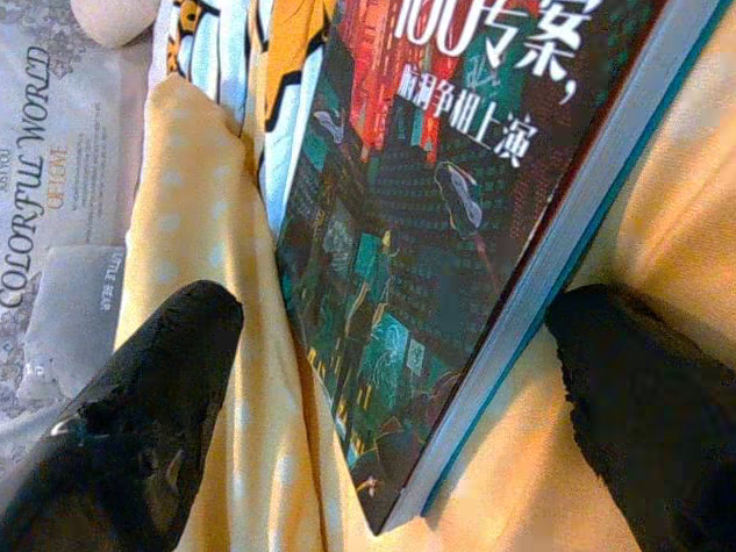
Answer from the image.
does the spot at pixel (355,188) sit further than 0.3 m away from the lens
No

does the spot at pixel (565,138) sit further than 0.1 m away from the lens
No

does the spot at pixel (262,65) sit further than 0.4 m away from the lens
No

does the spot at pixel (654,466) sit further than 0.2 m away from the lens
No

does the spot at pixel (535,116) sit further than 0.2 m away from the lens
No

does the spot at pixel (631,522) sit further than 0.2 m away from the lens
No

